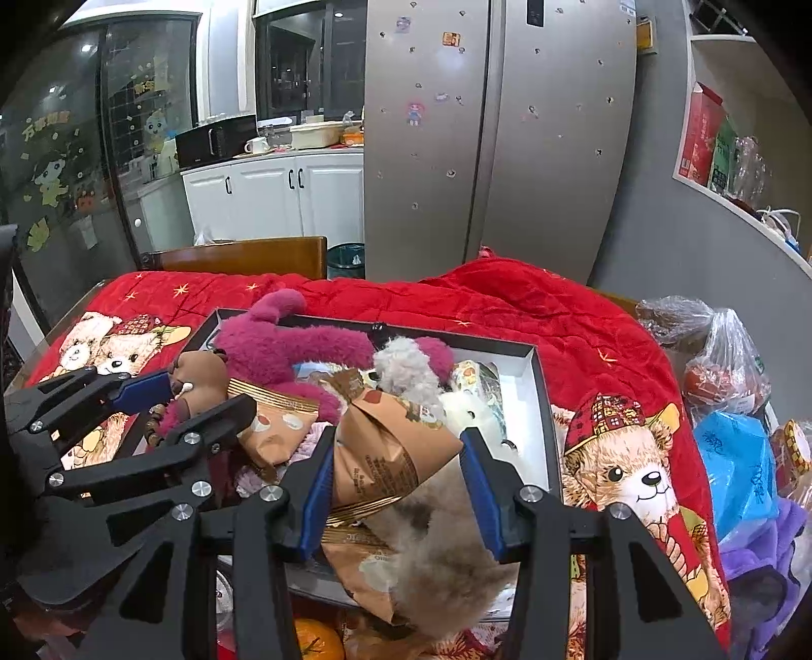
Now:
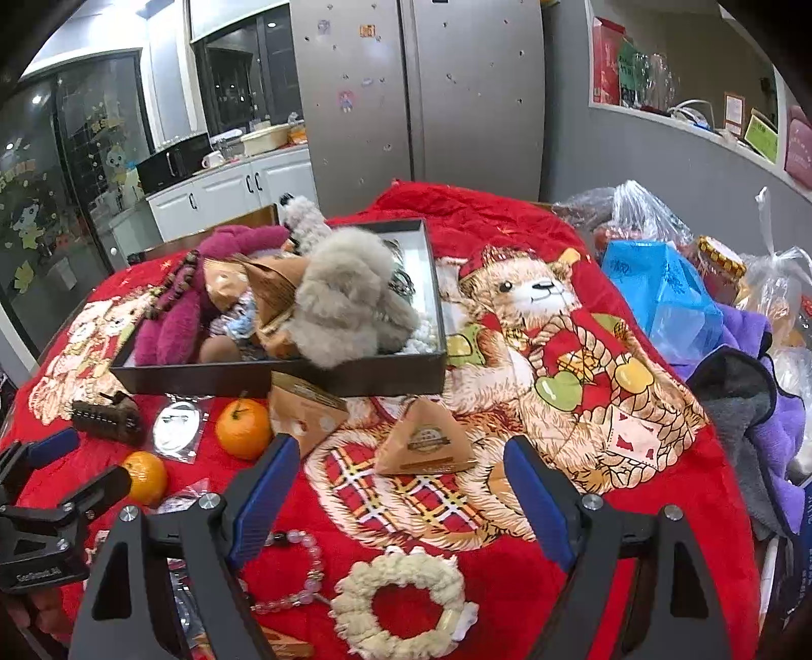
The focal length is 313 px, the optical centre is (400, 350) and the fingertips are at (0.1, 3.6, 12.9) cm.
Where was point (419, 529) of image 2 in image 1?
out of view
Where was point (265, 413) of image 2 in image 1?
[338, 642]
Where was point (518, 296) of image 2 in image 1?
[626, 491]
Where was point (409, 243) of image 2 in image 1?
[507, 369]
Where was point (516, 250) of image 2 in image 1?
[625, 405]
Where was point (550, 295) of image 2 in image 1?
[656, 494]
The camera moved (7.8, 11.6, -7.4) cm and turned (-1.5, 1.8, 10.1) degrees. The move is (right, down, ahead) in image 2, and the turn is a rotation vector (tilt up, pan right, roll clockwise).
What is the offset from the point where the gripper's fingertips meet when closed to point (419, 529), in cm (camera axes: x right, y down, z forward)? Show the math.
In image 1: out of view, so can't triangulate
Depth by eye ≈ 14.4 cm
Right of the camera ≈ 1.0 cm
Down from the camera ≈ 9.3 cm
Offset = (right, down, depth) - fingertips = (1.0, 9.3, 14.4) - (0.1, 3.6, 12.9) = (0.9, 5.7, 1.5) cm
Between the fingers? no
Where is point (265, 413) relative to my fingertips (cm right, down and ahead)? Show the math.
In image 1: (338, 642)
Lens distortion: too large to triangulate
Depth by eye ≈ 18.3 cm
Right of the camera ≈ -8.6 cm
Down from the camera ≈ 4.0 cm
Offset = (right, down, depth) - fingertips = (-8.6, 4.0, 18.3) - (0.1, 3.6, 12.9) = (-8.7, 0.4, 5.4) cm
Between the fingers? no
